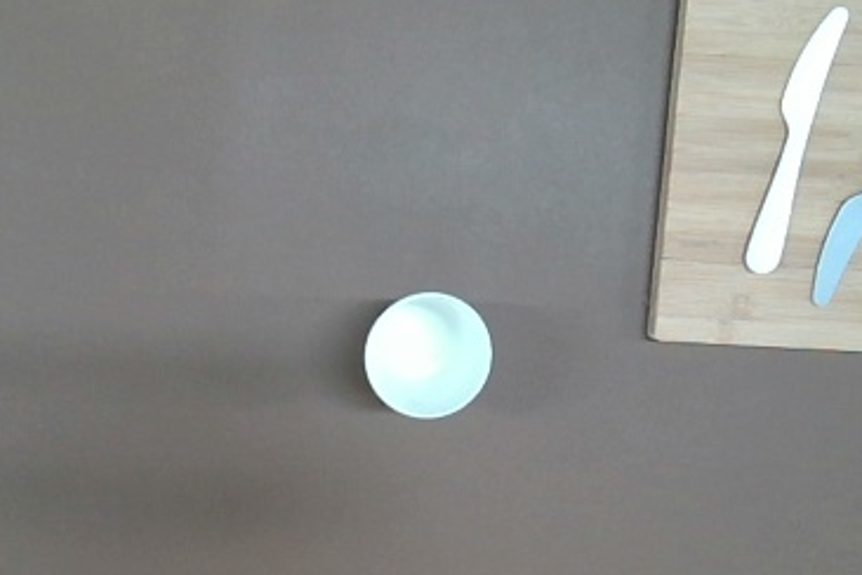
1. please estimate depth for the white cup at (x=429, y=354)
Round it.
60 centimeters.
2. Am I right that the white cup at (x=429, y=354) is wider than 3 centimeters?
Yep.
